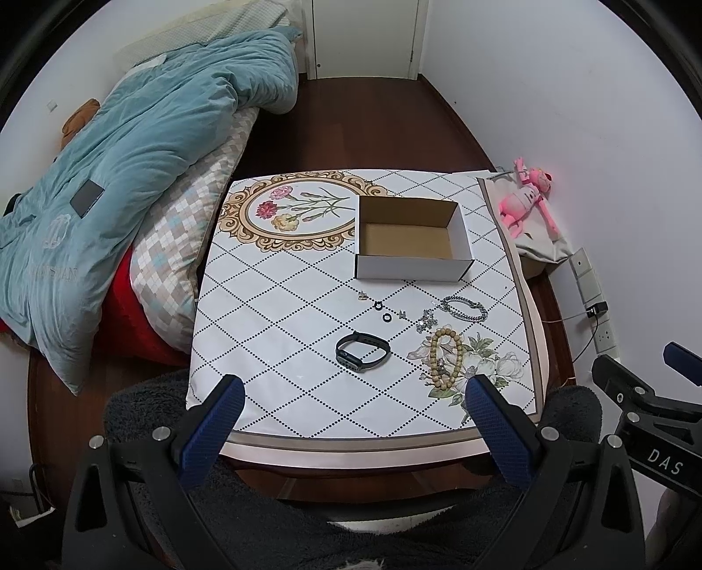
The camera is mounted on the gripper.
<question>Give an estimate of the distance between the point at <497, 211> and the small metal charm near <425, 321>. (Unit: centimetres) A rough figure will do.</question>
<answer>Approximately 34 centimetres.</answer>
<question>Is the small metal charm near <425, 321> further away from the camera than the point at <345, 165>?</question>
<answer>no</answer>
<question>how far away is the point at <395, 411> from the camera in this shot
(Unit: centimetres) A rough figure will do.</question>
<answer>It's about 35 centimetres away.</answer>
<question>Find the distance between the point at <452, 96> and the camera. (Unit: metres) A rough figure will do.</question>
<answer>Estimated at 1.32 metres.</answer>
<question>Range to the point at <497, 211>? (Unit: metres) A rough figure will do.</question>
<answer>0.53 metres.</answer>
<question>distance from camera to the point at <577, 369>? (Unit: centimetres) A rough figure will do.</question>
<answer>About 69 centimetres.</answer>
